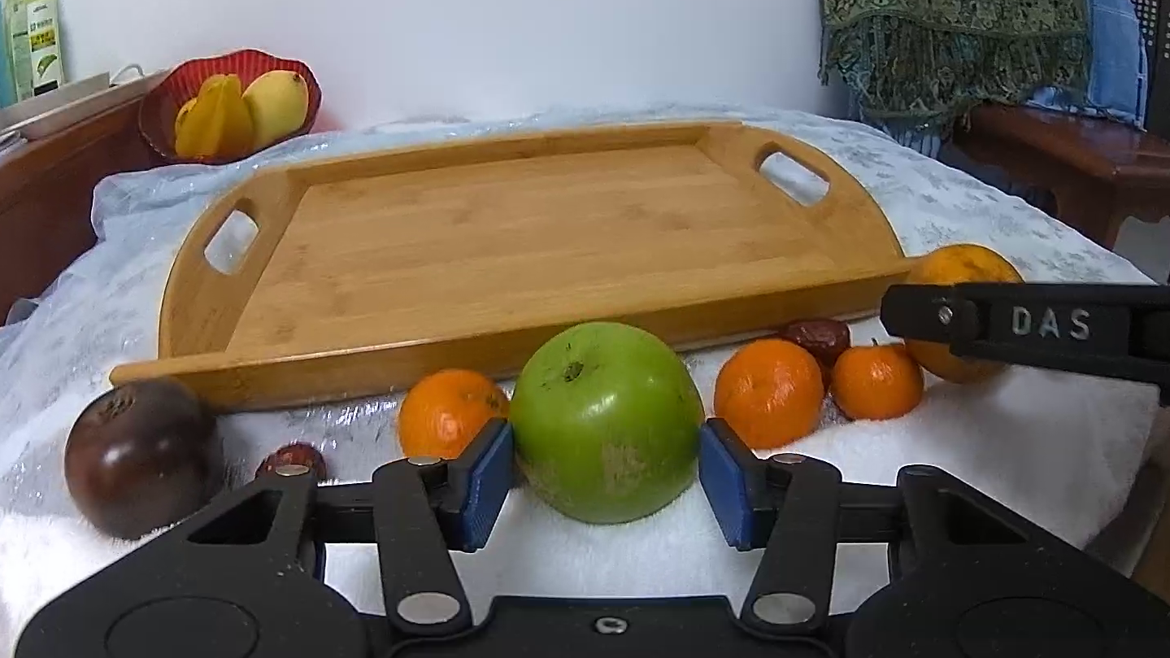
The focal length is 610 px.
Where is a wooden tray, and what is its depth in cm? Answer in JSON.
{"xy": [384, 270], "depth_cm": 29.6}
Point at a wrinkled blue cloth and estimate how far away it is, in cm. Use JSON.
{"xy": [1111, 79], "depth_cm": 79.0}
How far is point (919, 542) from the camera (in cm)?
7.1
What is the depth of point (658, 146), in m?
0.464
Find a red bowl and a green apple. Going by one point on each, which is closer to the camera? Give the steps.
Red bowl: pixel (158, 109), depth ≈ 51.8 cm
Green apple: pixel (606, 410), depth ≈ 14.5 cm
Depths: 14.5 < 51.8
Closer: green apple
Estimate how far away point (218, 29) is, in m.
0.635
